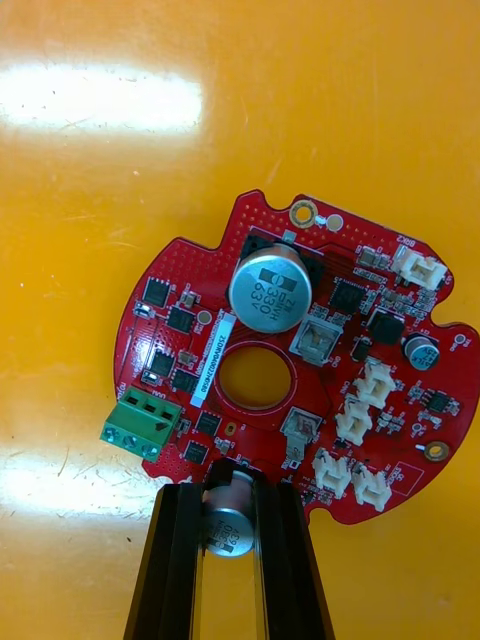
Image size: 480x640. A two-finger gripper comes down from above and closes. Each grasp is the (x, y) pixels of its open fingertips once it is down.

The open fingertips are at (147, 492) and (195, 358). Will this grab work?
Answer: Yes

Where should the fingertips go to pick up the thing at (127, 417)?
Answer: [[121, 467], [167, 367]]

